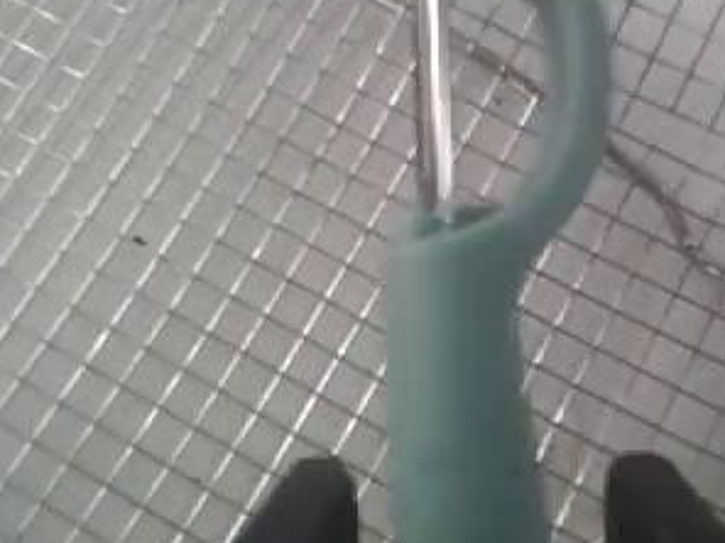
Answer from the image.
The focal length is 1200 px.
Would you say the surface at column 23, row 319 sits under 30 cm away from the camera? yes
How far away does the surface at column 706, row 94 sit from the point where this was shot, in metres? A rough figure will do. 0.17
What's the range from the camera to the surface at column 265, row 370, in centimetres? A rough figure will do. 17
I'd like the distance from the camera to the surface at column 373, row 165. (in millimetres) 180
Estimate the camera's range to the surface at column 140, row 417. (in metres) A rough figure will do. 0.17
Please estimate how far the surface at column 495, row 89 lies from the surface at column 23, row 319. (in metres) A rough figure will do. 0.08
